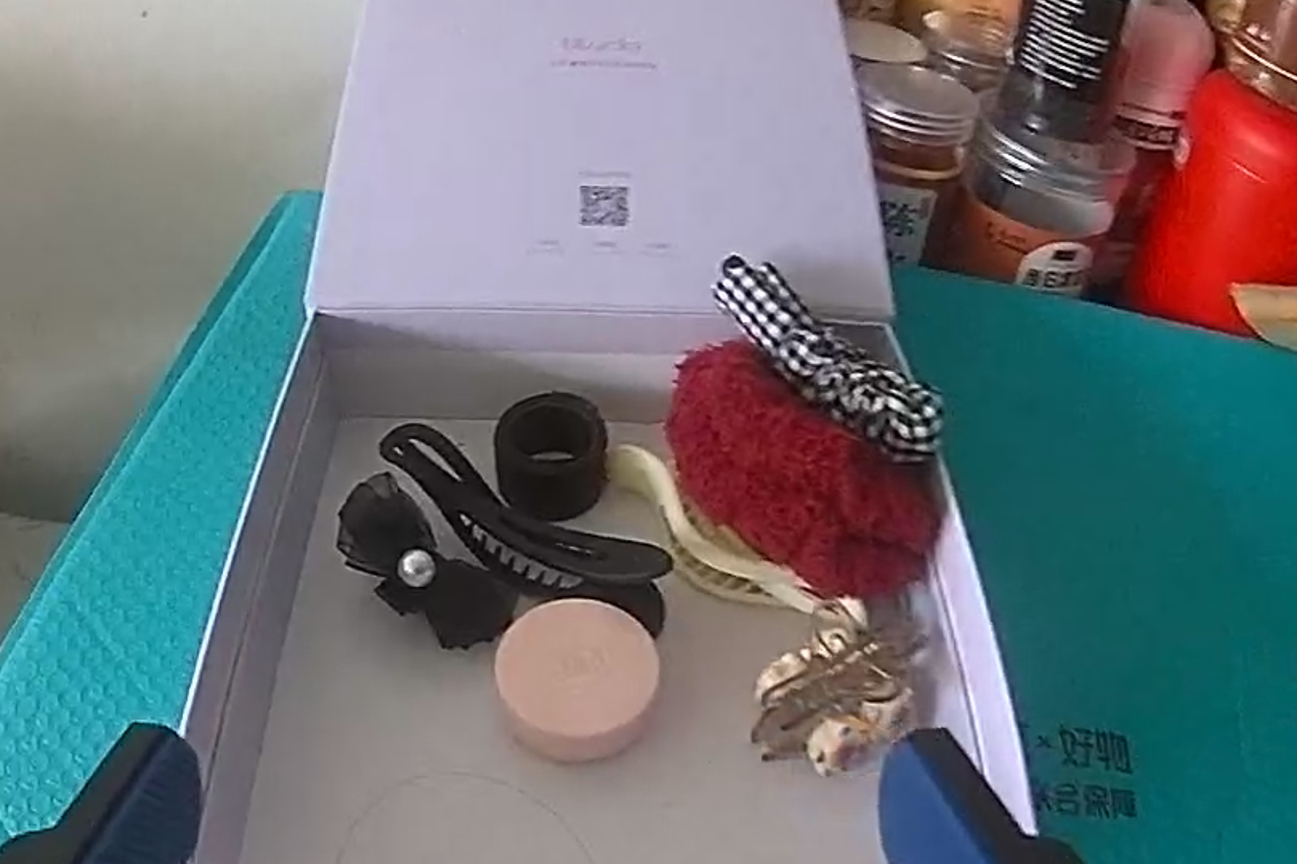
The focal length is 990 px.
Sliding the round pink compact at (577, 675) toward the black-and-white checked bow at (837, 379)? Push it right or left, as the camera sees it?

right

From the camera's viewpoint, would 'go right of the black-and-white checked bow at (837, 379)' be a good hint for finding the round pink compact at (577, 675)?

no

